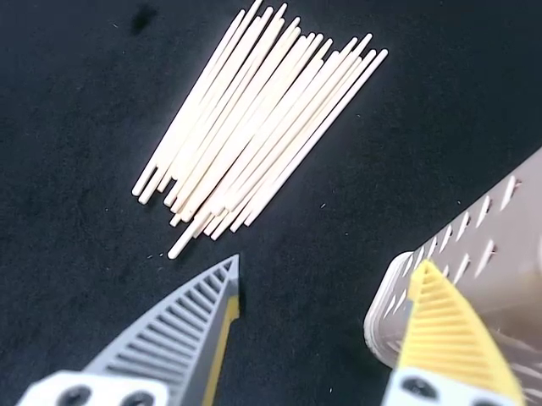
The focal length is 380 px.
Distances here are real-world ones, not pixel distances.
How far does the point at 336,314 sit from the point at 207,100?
0.589 ft

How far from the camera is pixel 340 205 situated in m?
0.268

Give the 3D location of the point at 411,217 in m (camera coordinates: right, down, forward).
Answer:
(0.103, 0.014, 0.267)

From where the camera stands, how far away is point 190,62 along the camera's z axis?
313 millimetres

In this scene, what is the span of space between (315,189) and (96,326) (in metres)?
0.170

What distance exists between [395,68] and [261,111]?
0.112 meters

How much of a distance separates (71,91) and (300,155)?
18.2 cm

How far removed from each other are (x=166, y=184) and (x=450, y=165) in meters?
0.205

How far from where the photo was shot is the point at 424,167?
0.278m

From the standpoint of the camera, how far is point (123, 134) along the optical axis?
11.49 inches

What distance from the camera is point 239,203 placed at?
26.9 cm

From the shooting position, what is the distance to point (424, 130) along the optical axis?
28.7cm

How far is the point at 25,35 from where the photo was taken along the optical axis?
12.40 inches

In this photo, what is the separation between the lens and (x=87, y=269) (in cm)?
25.9

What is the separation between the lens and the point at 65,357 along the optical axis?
0.242 meters

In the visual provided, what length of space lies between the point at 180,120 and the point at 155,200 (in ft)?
0.212

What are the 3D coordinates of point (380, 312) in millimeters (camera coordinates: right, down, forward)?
(68, 65, 220)

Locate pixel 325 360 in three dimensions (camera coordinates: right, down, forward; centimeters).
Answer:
(3.9, 10.0, 23.8)
